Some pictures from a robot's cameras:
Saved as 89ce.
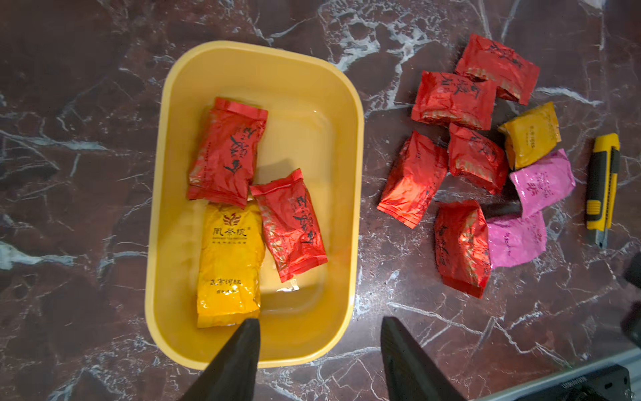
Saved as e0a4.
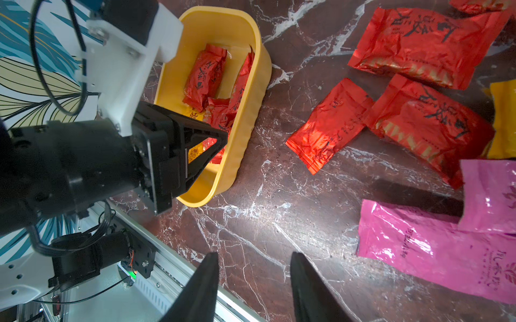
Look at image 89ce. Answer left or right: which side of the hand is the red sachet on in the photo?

Left

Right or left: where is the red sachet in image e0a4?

Right

